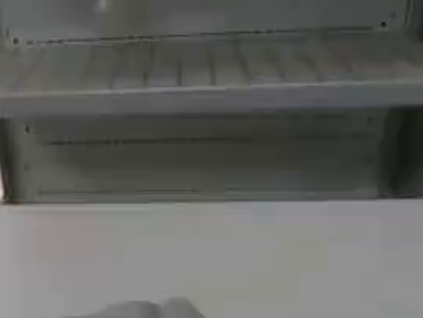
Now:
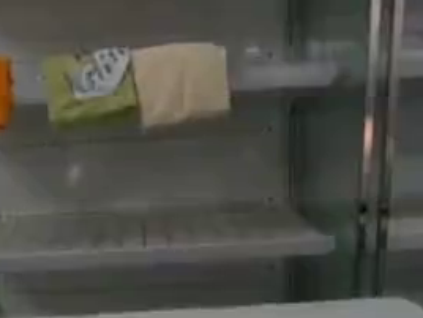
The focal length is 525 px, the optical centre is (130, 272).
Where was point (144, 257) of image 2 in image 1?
[215, 100]
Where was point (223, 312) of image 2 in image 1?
[417, 213]
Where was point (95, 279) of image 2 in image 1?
[139, 128]
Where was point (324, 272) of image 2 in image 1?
out of view
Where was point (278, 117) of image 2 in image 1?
out of view
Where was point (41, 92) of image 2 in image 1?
out of view
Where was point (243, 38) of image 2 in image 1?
out of view
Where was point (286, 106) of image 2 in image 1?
out of view
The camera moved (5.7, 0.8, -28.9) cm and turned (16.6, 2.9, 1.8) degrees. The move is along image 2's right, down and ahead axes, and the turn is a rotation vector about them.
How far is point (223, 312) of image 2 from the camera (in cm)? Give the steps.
In image 1: (417, 213)
Lens distortion: small
Without the rotation = (417, 213) rotated by (-16.6, -2.9, -1.8) degrees = (386, 357)
Disparity in x = 386 - 223 = 163 px
Pixels from centre = 386 - 130 = 256 px
Depth = (focal length * move right - pixels from centre * move ahead) / disparity = (525 * 5.7 - 256 * (-28.9)) / 163 = (2992.5 - (-7398.4)) / 163 = 10390.9 / 163 = 63.7 cm
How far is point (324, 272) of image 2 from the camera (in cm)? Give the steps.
In image 1: out of view, so can't triangulate
Depth by eye ~ 128.4 cm
